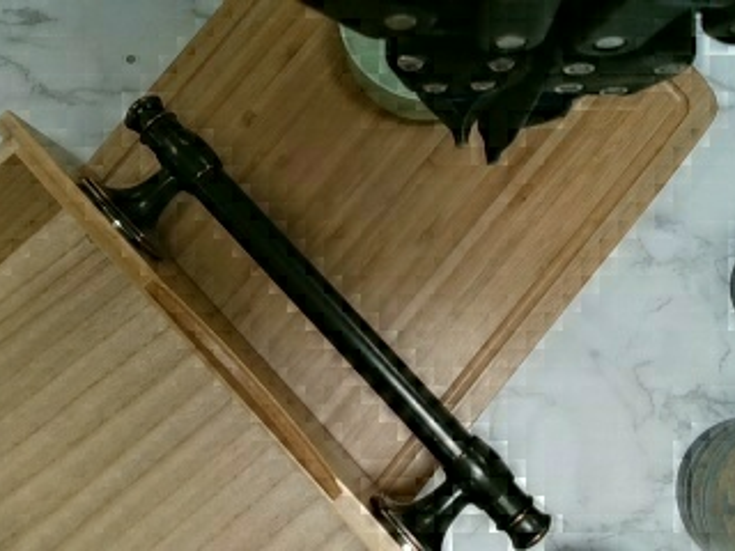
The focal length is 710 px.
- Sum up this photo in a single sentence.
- A dark gripper reaches over a pale green round object on a wooden cutting board, beside a wooden tray with a black handle, all on a marble-patterned surface.
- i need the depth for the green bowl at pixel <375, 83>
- Roughly 0.409 meters
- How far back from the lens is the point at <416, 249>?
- Roughly 0.452 meters
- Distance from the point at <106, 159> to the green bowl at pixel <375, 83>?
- Roughly 0.186 meters
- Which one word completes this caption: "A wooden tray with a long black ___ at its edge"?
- Handle
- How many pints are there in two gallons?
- 16 pints
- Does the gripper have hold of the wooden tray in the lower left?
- No, the gripper's fingers are well away from the tray.
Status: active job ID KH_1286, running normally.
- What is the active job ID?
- KH_1286
